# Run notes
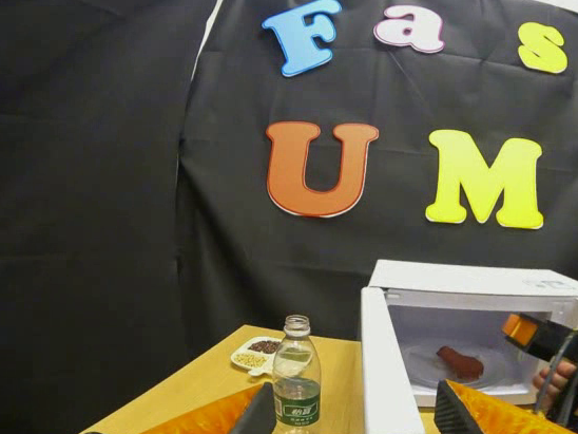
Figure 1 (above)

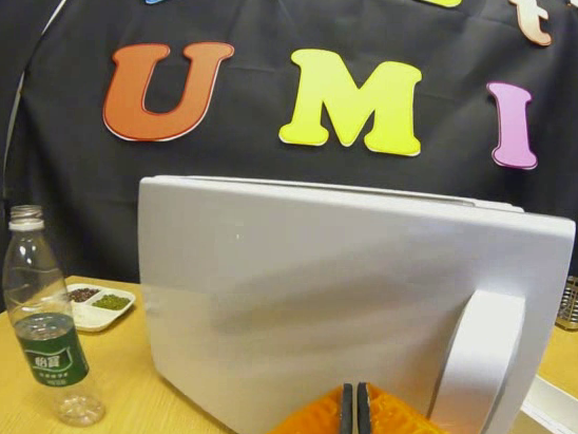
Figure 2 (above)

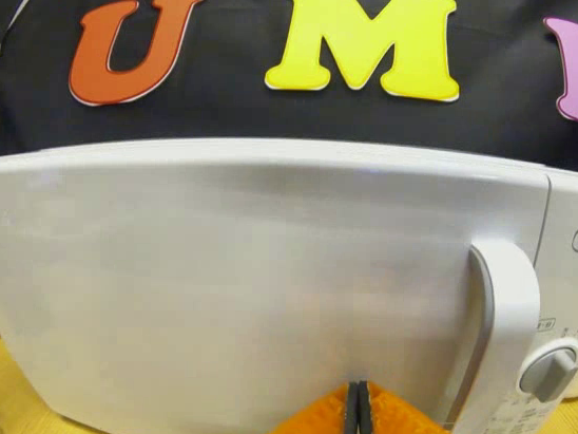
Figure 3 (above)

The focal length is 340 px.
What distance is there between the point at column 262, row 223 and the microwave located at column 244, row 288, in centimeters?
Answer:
3.0 cm
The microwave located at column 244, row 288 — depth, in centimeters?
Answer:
12.3 cm
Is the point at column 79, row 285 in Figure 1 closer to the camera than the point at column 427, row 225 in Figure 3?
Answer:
nope
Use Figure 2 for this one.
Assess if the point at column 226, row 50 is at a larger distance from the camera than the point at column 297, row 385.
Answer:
yep
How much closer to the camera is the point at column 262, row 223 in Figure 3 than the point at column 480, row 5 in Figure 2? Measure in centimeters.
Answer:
63.6 cm
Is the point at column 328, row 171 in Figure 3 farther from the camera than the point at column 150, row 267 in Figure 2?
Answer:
nope
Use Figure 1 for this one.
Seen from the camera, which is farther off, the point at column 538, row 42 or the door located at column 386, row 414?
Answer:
the point at column 538, row 42
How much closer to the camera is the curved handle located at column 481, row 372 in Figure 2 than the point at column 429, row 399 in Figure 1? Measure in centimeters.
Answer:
32.6 cm
